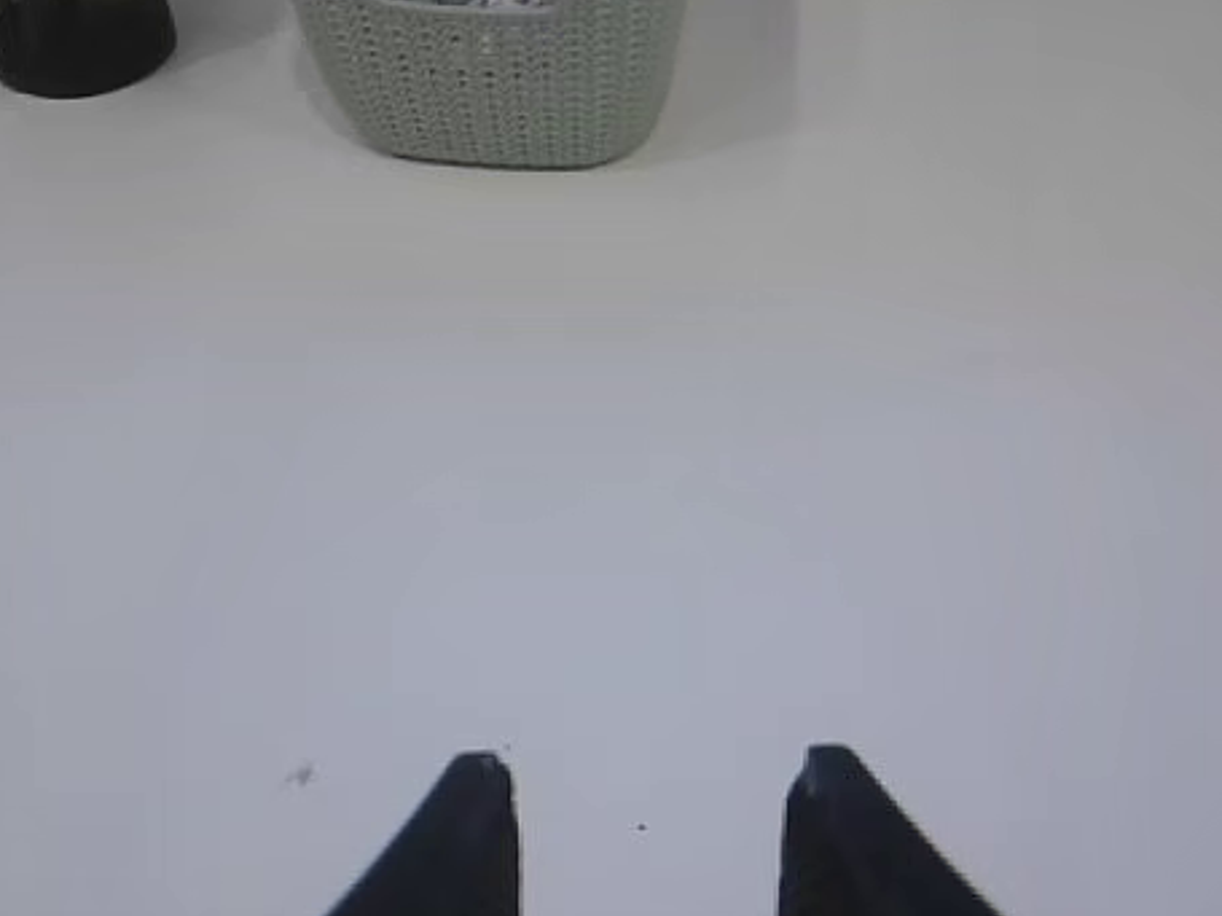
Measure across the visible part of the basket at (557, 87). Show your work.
Real size ≈ 13.6 cm
Edge pixels: (310, 44), (675, 44)
Size in pixels = 675 − 310 = 365 px
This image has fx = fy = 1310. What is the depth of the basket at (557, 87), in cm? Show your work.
Depth = focal length × real size ÷ size in pixels = 1310 × 13.6 ÷ 365 = 48.8 cm
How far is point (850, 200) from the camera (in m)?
0.521
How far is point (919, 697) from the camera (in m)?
0.379
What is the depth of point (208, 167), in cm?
52.8
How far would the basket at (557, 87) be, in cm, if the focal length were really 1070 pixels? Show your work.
Depth = focal length × real size ÷ size in pixels = 1070 × 13.6 ÷ 365 = 39.9 cm
